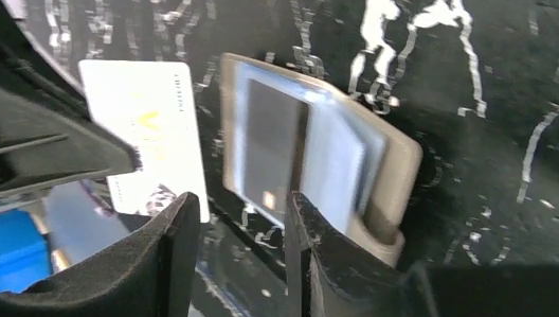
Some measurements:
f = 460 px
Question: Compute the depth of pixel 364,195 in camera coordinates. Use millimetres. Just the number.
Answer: 207

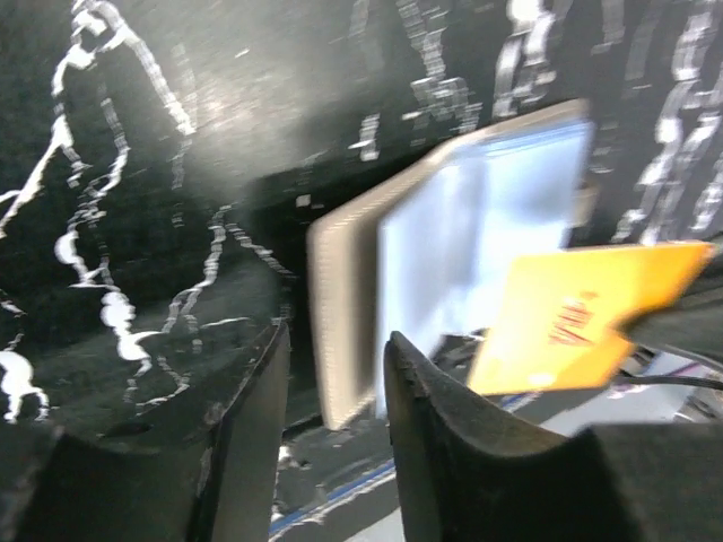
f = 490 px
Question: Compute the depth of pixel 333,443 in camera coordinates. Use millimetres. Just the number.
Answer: 260

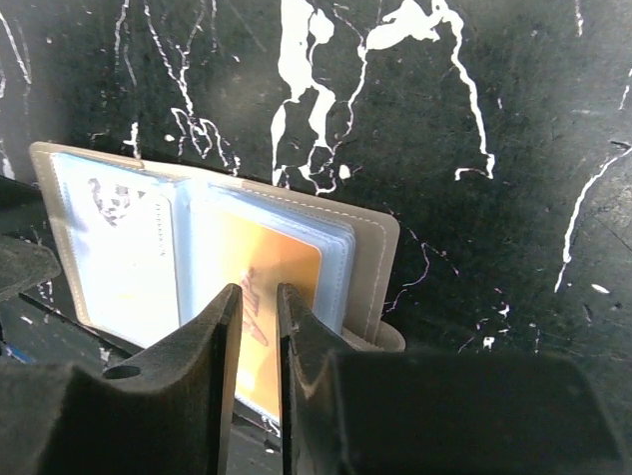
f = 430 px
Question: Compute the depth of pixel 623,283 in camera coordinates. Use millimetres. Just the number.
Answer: 123

